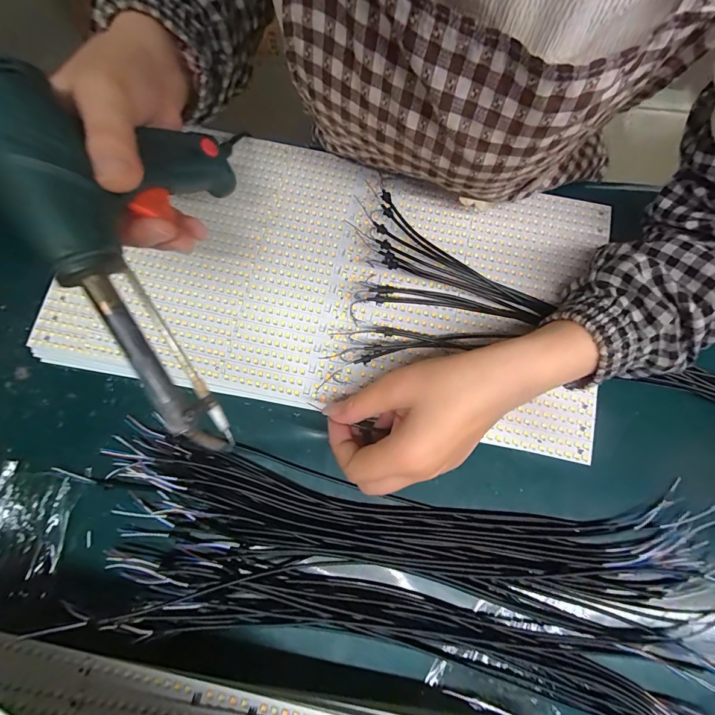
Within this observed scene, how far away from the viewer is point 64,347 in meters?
0.306

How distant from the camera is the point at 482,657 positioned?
0.270 m

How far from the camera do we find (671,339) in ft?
0.752

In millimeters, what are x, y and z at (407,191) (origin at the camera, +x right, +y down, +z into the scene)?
(46, -154, 343)

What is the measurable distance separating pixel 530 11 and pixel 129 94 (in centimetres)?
19.4

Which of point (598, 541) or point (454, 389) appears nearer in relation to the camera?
point (454, 389)

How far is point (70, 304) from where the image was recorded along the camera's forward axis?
0.313 meters

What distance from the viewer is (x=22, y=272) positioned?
1.103ft

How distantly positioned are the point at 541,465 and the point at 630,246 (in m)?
0.179

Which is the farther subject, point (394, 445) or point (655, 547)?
point (655, 547)

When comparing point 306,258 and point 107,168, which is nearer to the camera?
point 107,168

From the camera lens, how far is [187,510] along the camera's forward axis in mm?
282

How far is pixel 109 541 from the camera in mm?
284

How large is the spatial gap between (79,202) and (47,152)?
20 millimetres

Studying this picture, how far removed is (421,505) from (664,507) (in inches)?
7.61

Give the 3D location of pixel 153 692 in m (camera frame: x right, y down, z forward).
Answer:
(-0.126, 0.207, 0.228)

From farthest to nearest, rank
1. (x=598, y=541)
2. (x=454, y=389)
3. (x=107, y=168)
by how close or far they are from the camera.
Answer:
(x=598, y=541) > (x=454, y=389) > (x=107, y=168)

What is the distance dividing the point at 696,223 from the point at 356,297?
0.240 meters

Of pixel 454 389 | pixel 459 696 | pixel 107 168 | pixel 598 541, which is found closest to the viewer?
pixel 107 168

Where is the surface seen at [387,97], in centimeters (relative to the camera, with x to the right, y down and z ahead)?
(1.8, -15.6, 22.1)

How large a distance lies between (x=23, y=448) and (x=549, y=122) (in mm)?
433

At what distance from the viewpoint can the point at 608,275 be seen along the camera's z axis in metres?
0.243

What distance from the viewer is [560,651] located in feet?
0.870
